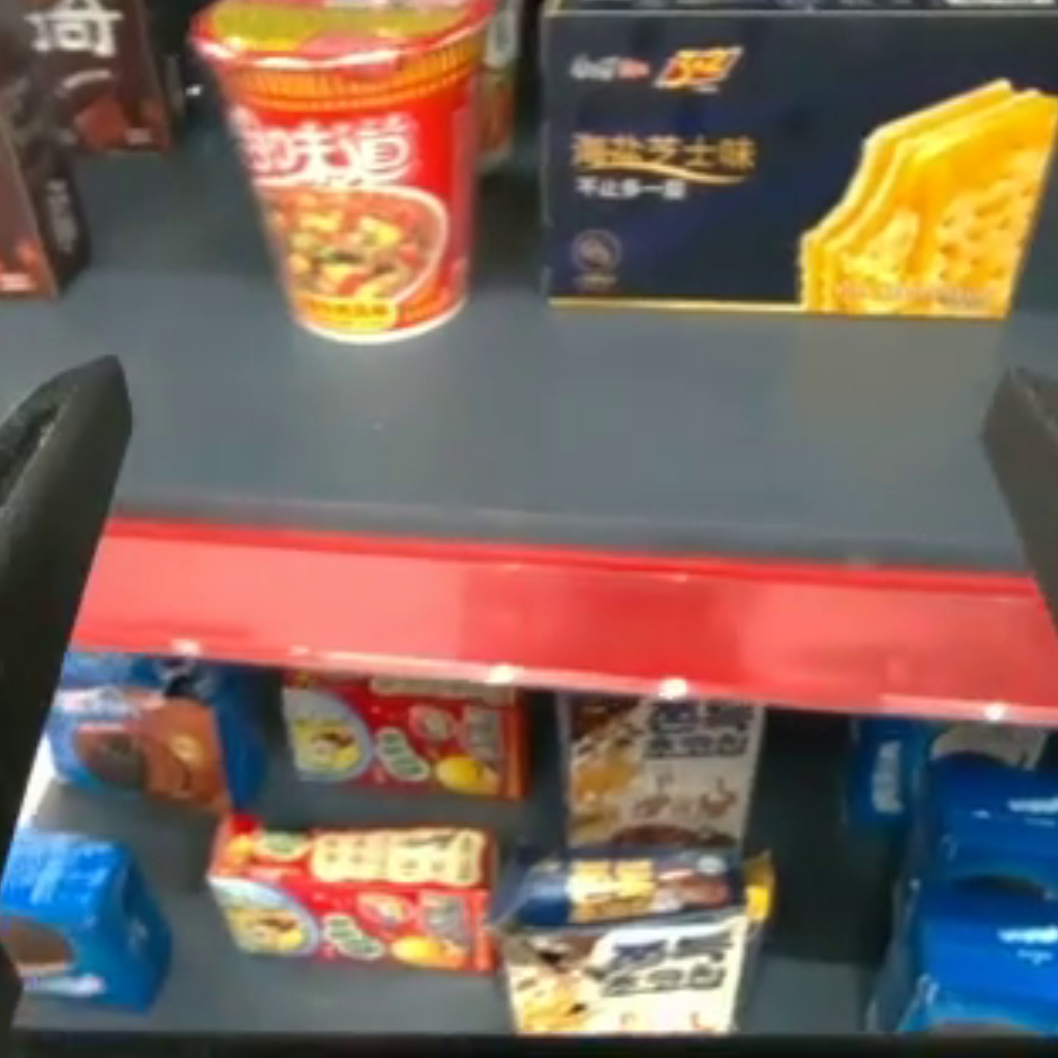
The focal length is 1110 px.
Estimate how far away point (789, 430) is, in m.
0.32
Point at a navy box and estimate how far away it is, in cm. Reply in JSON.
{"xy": [809, 163], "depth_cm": 34.9}
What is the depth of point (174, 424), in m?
0.34
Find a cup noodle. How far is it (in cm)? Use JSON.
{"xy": [353, 147], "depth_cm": 33.1}
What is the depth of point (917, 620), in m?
0.28
